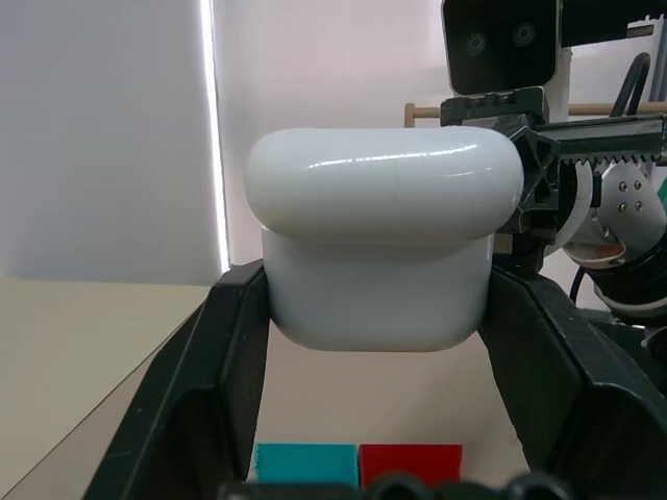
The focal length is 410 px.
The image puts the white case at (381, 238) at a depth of 77 mm.
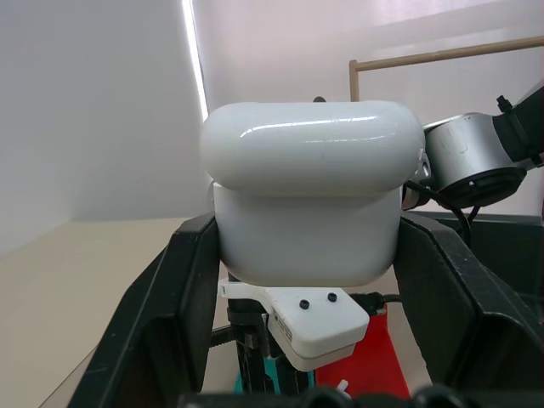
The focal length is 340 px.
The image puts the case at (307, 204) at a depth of 85 mm.
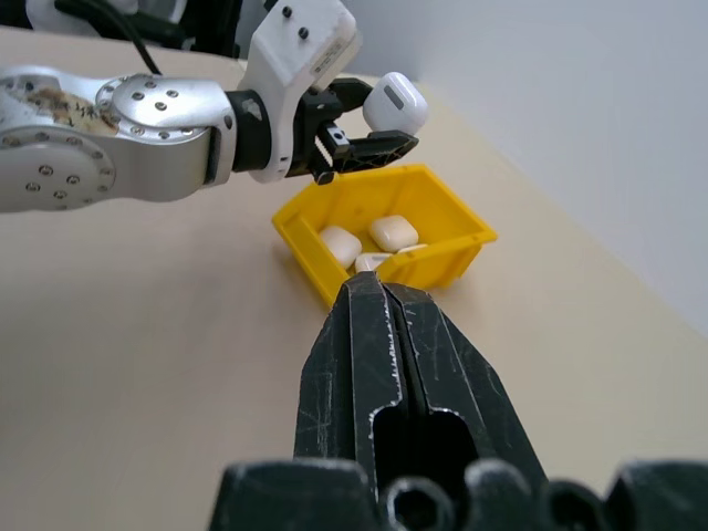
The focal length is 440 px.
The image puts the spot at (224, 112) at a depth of 247 mm.
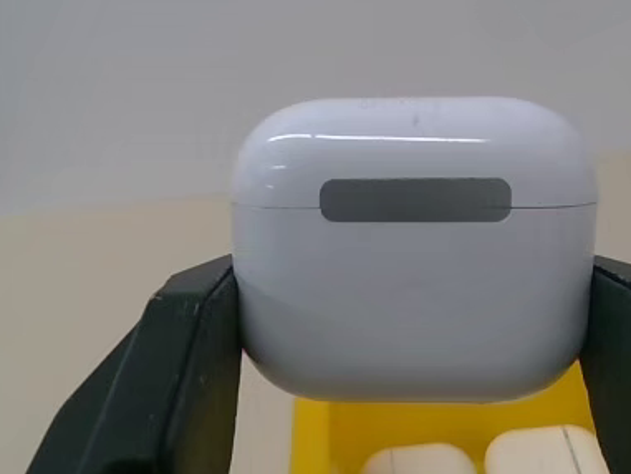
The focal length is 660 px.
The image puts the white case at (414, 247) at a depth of 84 mm.
